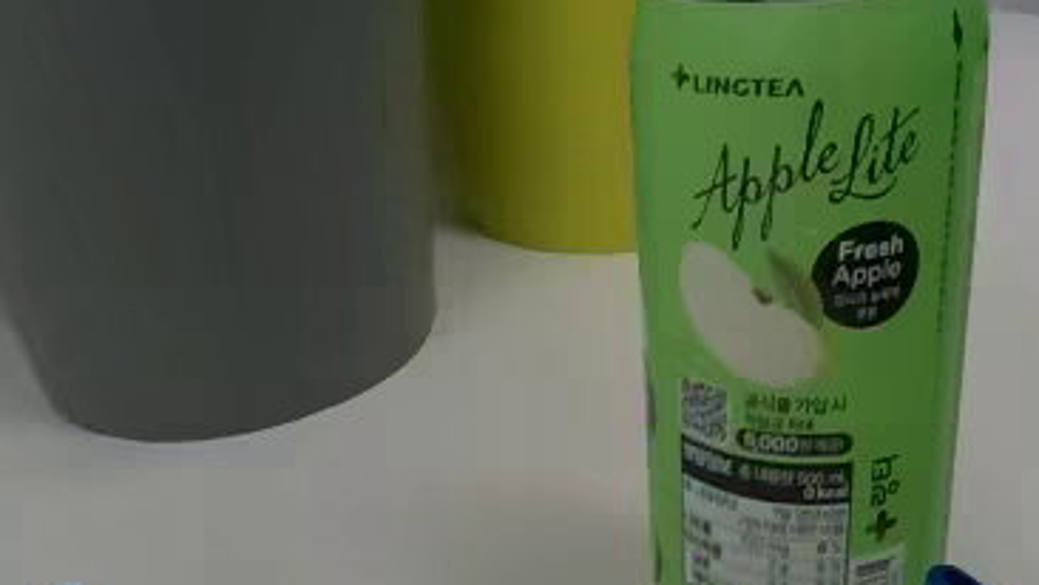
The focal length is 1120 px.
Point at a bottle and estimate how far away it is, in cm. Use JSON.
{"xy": [807, 231], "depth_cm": 18.3}
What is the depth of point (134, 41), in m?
0.314
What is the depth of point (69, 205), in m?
0.338
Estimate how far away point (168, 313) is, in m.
0.355
